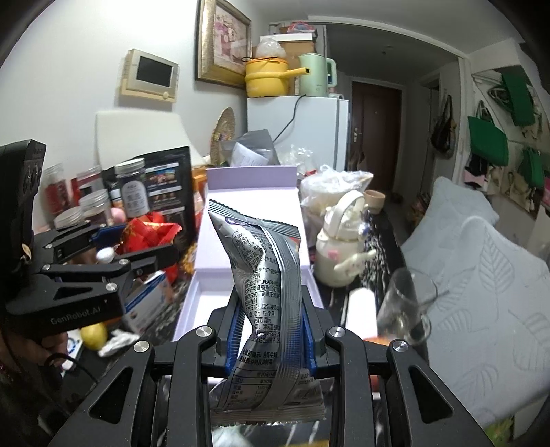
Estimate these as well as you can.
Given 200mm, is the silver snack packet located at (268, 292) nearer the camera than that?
Yes.

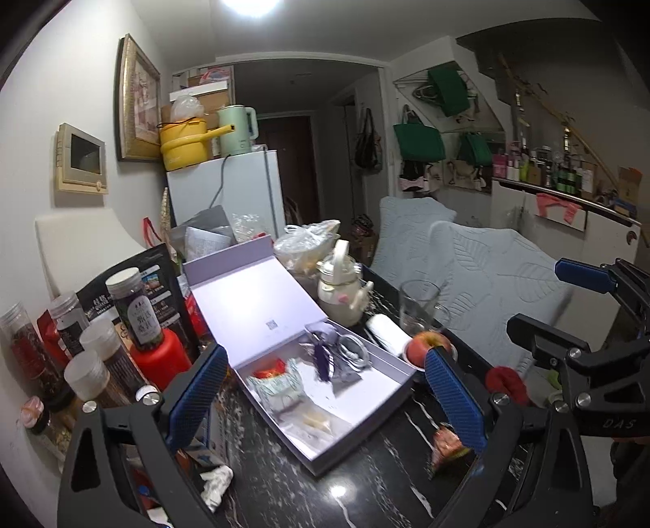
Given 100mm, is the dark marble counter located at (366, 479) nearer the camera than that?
No.

